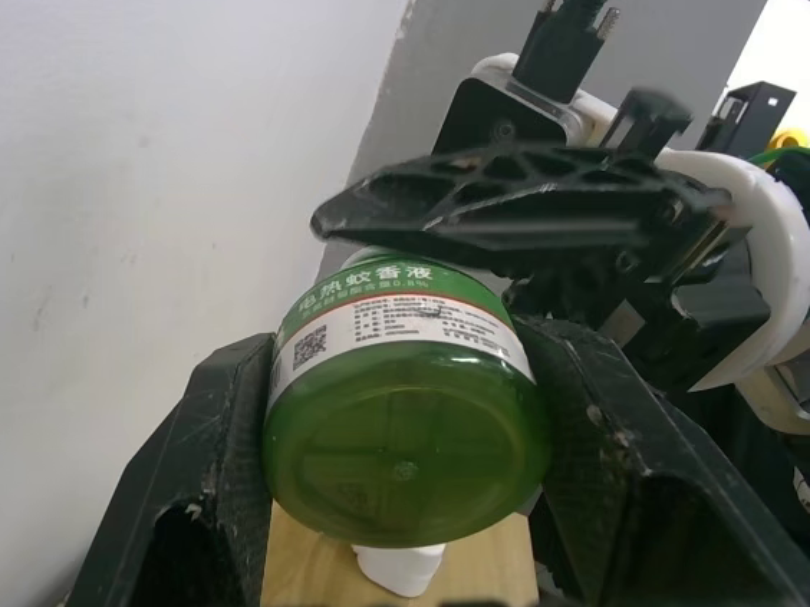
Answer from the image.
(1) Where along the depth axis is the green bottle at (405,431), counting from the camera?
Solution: about 7.5 cm
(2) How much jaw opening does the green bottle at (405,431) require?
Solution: about 3.8 cm
